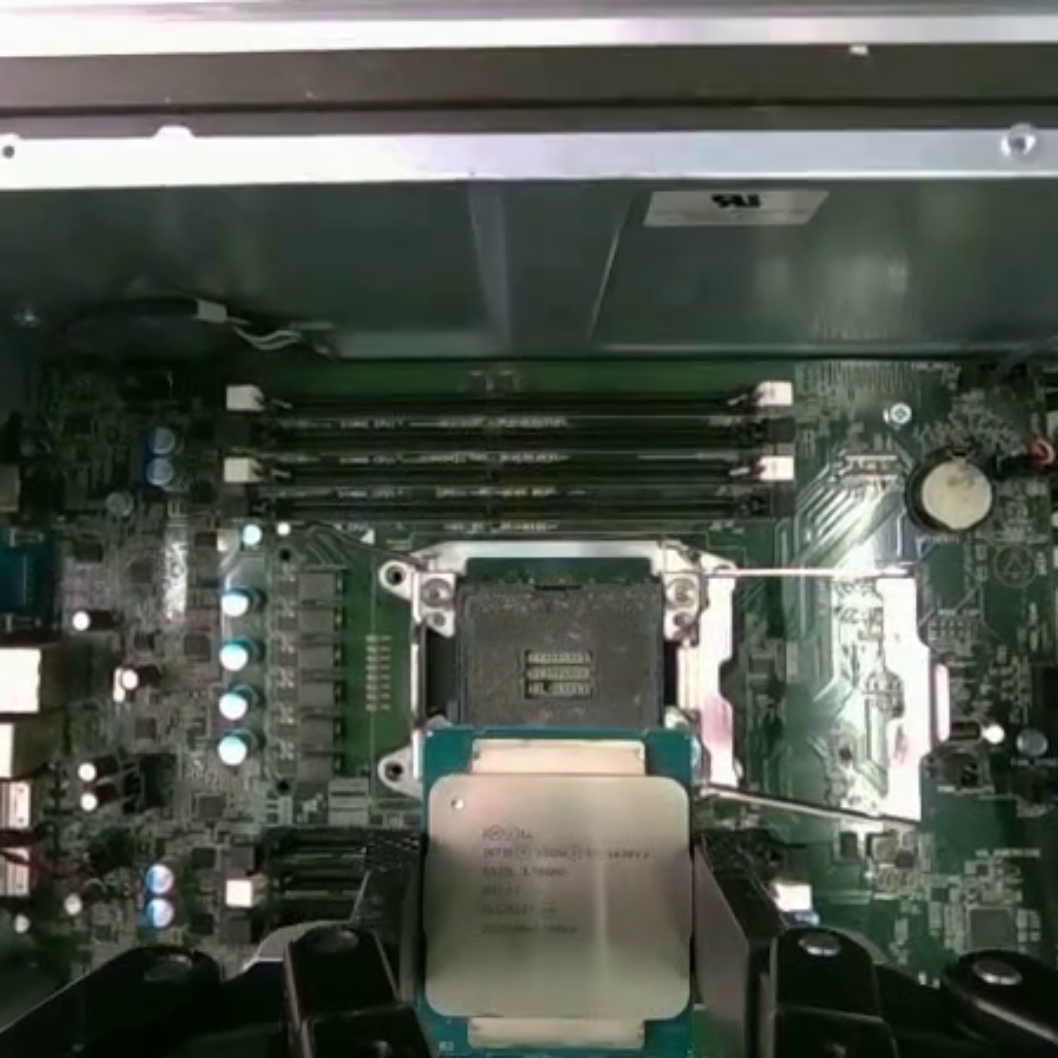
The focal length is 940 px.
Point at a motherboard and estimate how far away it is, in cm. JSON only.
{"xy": [286, 570], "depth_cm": 27.2}
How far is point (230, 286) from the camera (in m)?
0.215
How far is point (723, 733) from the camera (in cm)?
25.3
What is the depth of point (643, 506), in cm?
26.9
